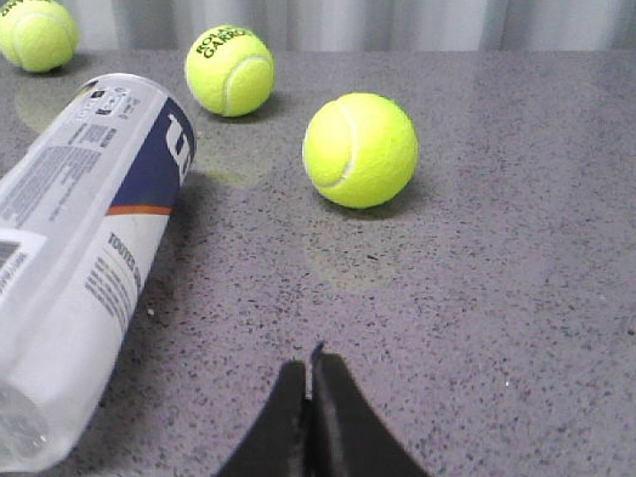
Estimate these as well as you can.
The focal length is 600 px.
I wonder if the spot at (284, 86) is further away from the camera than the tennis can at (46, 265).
yes
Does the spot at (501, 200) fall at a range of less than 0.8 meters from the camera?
yes
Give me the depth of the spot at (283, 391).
~0.098 meters
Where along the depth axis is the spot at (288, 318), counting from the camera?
~0.280 meters
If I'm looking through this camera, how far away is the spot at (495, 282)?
~0.306 meters
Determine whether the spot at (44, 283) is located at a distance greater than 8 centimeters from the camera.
yes
